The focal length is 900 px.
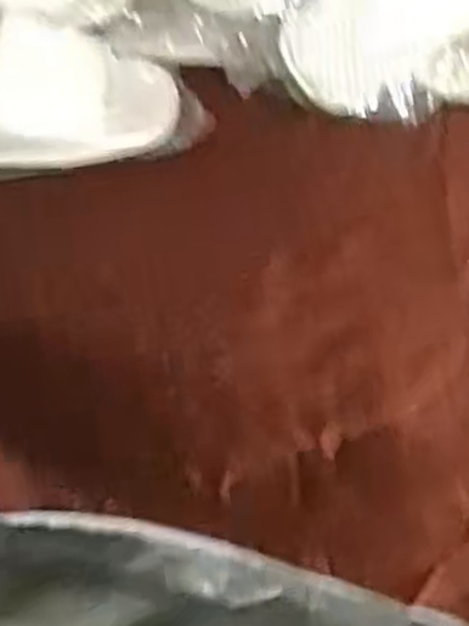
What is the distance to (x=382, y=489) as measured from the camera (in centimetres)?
60.5

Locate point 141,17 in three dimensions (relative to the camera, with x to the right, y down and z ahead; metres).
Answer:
(-0.072, -0.228, 0.678)

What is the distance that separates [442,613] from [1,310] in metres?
0.410

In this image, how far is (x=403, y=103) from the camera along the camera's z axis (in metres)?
0.643

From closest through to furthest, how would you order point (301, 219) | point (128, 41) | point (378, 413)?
point (378, 413)
point (301, 219)
point (128, 41)

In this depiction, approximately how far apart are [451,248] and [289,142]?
0.134 m

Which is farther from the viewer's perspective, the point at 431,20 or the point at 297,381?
the point at 431,20

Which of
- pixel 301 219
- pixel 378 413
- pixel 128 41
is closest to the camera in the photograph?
pixel 378 413

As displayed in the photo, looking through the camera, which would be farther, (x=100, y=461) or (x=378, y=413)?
(x=100, y=461)

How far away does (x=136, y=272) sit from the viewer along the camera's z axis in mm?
614

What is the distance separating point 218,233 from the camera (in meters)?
0.615

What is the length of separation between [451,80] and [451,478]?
0.954 feet

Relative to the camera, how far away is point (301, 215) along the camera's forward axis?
24.21 inches

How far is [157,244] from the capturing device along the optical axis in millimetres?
613

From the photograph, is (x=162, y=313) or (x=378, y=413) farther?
(x=162, y=313)

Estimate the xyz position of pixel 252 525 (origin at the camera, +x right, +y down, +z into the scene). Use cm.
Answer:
(1.4, 16.4, 72.7)

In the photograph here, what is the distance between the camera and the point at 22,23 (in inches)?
25.72

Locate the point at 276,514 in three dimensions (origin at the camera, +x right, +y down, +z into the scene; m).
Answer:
(0.032, 0.152, 0.712)

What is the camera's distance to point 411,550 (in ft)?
2.140

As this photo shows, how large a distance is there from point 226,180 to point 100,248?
10.0 centimetres

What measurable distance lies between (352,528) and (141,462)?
167 mm

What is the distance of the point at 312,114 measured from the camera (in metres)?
0.639

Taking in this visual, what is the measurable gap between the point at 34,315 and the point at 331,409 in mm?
216
